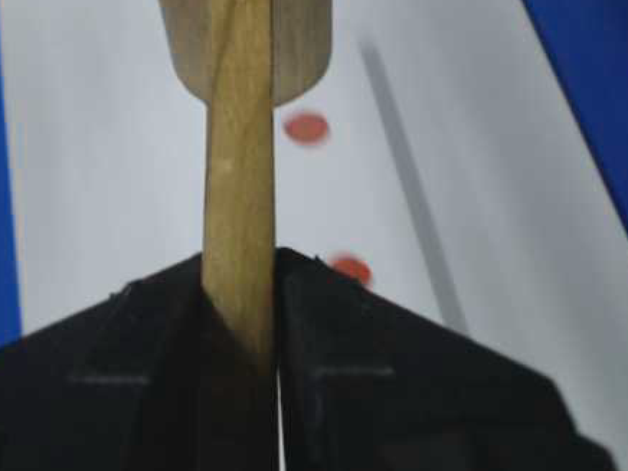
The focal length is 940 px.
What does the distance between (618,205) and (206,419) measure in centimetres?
27.5

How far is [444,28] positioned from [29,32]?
0.567ft

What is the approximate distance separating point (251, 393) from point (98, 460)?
2.14 inches

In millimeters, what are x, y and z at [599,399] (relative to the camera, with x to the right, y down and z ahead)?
(94, 54, 317)

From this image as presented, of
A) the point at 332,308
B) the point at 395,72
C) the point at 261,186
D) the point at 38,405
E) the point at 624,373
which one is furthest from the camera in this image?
the point at 395,72

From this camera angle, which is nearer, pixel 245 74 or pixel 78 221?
pixel 245 74

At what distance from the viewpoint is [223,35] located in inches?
5.58

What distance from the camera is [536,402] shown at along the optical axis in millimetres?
84

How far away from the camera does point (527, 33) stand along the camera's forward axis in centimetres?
39.7

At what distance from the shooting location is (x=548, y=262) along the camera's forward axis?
342 millimetres

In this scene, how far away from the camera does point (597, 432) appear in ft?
1.022

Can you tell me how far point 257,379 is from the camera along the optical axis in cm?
12.5

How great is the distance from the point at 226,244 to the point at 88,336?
0.038 m

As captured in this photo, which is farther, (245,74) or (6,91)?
(6,91)

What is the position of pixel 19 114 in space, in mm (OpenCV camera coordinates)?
(-115, -47, 360)

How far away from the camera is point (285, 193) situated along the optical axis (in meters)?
0.332

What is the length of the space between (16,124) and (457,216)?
0.172 meters

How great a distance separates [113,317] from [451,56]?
12.13 inches

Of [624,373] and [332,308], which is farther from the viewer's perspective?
[624,373]

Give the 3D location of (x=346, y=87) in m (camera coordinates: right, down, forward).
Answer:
(0.012, -0.056, 0.356)

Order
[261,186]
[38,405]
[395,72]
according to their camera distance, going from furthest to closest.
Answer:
1. [395,72]
2. [261,186]
3. [38,405]

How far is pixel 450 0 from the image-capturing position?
15.88 inches

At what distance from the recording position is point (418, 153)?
0.363m
